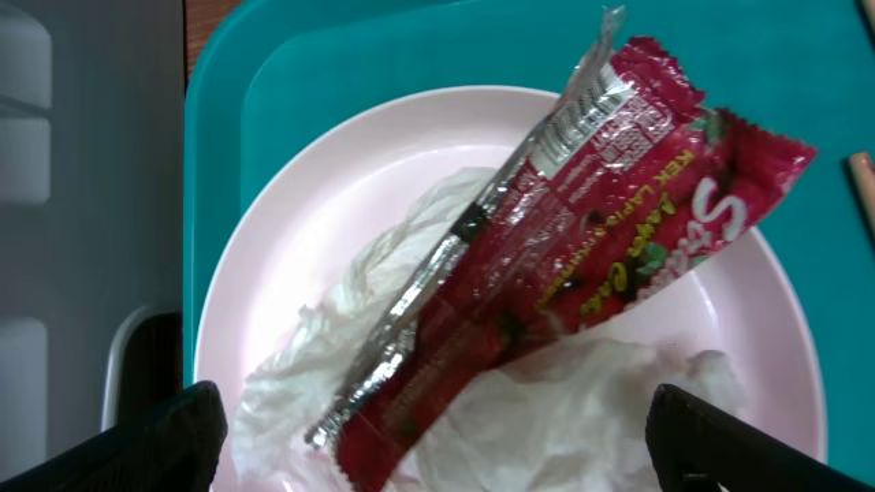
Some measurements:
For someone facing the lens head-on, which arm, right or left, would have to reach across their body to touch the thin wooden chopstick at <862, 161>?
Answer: right
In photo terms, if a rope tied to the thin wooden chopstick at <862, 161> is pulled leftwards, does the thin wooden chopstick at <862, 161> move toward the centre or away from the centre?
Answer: toward the centre
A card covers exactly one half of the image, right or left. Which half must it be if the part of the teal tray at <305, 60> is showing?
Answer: right
